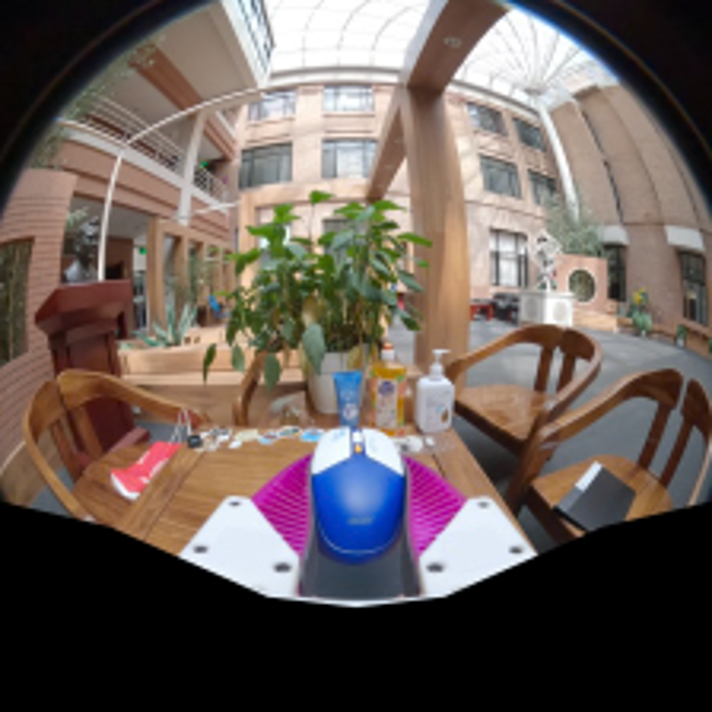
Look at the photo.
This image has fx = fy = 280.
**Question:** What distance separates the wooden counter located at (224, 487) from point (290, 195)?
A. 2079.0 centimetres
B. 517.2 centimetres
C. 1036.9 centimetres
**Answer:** B

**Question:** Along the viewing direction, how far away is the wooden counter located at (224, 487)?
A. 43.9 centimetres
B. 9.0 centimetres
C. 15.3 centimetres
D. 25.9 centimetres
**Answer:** A

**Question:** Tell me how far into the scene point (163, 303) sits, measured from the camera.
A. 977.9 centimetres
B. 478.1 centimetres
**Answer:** B

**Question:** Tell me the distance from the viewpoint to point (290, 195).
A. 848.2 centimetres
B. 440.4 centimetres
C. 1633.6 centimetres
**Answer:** B

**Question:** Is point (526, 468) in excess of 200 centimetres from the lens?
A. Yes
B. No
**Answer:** B

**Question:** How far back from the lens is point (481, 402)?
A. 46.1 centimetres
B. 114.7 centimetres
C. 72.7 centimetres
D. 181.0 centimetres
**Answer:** B

